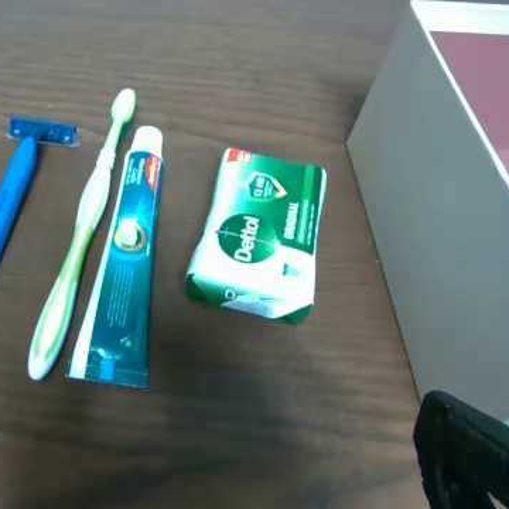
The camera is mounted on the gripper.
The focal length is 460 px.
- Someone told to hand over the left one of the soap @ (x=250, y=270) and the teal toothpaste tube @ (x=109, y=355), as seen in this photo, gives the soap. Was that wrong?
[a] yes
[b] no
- a
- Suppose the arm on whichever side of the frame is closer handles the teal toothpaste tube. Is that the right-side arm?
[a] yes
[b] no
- b
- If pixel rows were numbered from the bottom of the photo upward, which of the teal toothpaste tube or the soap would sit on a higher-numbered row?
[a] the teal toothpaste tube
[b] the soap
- b
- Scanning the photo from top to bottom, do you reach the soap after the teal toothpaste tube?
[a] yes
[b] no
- b
